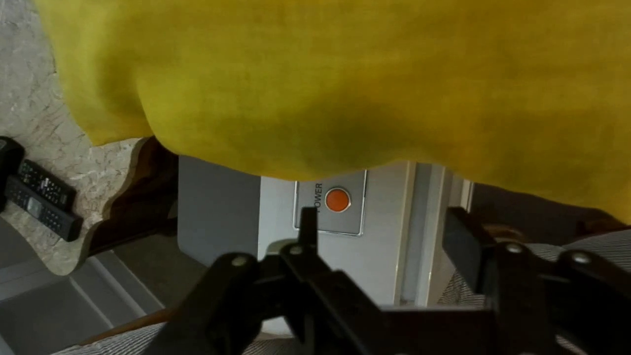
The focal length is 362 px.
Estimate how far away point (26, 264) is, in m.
1.226
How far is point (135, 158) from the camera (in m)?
0.651
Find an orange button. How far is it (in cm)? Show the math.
Location: (338, 200)
Edges: (334, 188), (340, 212)
Span in pixels = sqrt((340 - 334)^2 + (212 - 188)^2) = 25 px
True span: about 1.7 cm
Distance = focal length * true span / span in pixels = 362 * 1.7 / 25 = 24.6 cm
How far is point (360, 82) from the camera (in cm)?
12.0
